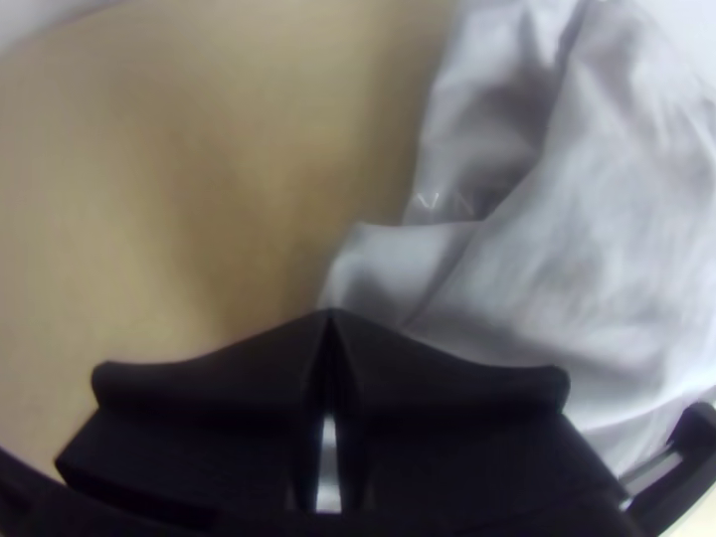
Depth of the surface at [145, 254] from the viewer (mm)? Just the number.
149

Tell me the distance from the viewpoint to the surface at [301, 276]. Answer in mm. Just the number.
143

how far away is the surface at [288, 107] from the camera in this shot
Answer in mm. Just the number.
161

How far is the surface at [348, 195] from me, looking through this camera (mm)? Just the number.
149

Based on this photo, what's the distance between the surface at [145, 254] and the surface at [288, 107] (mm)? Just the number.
107

